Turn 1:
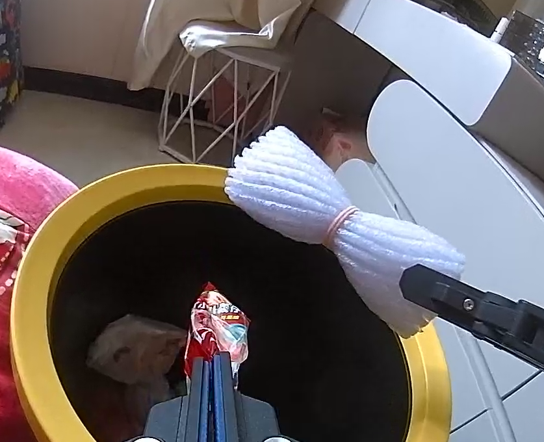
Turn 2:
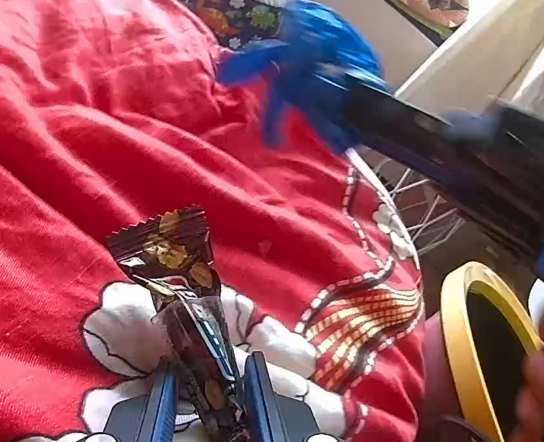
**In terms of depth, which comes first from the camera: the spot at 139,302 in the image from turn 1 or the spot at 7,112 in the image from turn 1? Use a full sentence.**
Between the spot at 139,302 in the image from turn 1 and the spot at 7,112 in the image from turn 1, the one that comes first in depth is the spot at 139,302 in the image from turn 1.

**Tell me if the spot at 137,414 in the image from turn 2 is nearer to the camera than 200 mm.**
yes

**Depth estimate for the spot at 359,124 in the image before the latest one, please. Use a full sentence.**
Looking through the camera, the spot at 359,124 in the image before the latest one is about 1287 mm away.

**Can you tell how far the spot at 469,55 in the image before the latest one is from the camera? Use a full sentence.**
The image puts the spot at 469,55 in the image before the latest one at a depth of 550 mm.

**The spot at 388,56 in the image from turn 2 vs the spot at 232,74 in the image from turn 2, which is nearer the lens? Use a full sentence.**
In the depth comparison of the spot at 388,56 in the image from turn 2 and the spot at 232,74 in the image from turn 2, the closer one is the spot at 232,74 in the image from turn 2.

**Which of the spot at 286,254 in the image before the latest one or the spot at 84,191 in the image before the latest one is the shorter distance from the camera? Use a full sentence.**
Between the spot at 286,254 in the image before the latest one and the spot at 84,191 in the image before the latest one, the lens is nearest to the spot at 84,191 in the image before the latest one.

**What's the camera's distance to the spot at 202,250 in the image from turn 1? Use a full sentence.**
Looking through the camera, the spot at 202,250 in the image from turn 1 is about 314 mm away.

